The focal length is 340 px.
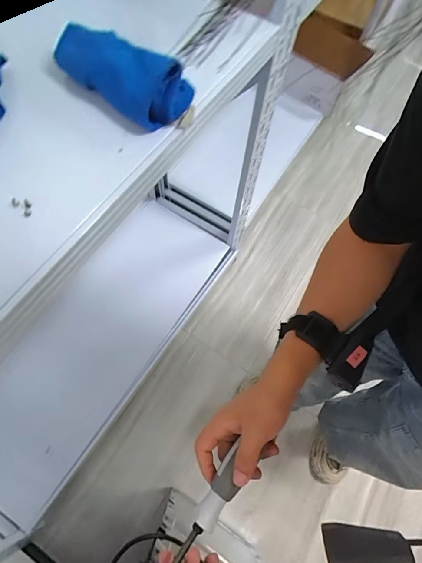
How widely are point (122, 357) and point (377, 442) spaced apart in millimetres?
777

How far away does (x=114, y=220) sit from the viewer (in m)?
0.46

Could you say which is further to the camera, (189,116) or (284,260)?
(284,260)

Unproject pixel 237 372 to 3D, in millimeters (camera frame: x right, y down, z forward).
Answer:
(101, 346, 1284)

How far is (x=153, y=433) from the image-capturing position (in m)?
1.16

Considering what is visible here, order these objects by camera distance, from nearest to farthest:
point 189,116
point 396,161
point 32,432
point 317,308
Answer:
1. point 396,161
2. point 317,308
3. point 189,116
4. point 32,432

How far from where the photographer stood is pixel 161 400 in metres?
1.20

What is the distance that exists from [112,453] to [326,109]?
5.594ft

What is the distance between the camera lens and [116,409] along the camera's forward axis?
1.13 m

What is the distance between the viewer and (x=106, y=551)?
1.03m

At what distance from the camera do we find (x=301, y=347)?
0.37 meters

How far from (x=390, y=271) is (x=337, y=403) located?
0.73m

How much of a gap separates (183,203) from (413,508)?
4.348 feet

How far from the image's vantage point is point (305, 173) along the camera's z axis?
5.235 ft

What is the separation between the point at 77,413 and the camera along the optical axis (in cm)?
105.2

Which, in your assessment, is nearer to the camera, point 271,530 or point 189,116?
point 189,116

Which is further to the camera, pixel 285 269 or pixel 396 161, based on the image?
pixel 285 269

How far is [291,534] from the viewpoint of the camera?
1059 mm

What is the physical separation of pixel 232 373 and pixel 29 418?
0.68 metres

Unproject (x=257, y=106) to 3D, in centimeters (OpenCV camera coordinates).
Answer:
(10.7, -40.1, 77.6)

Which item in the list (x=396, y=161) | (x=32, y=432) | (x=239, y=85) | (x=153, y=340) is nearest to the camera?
(x=396, y=161)

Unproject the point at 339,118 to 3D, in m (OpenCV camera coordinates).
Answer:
(0.647, -0.823, 1.706)

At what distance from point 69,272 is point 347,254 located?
341mm
